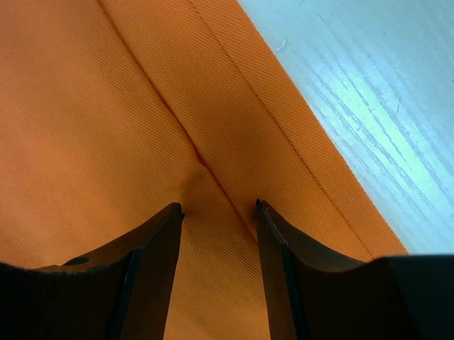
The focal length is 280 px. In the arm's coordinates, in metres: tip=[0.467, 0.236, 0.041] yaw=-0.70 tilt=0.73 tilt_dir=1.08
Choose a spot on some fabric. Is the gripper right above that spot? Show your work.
Fabric: pixel (140, 105)
Going straight down, the gripper lands at: (219, 206)
Gap right in the picture ≈ -0.041 m
Gap up in the picture ≈ 0.055 m
Picture right, in the arm's axes = (cos(yaw), sin(yaw)) = (cos(-0.70), sin(-0.70)) = (0.765, -0.644)
Picture up, in the arm's axes = (-sin(yaw), cos(yaw)) = (0.644, 0.765)
Move = gap right · picture right + gap up · picture up = -0.041 · (0.765, -0.644) + 0.055 · (0.644, 0.765) = (0.004, 0.068) m
New position = tip + move = (0.467, 0.236) + (0.004, 0.068) = (0.471, 0.304) m
Length of the move = √(0.004² + 0.068²) = 0.068 m
Lined up (within 0.02 m)? 0.068 ≥ 0.02, so no
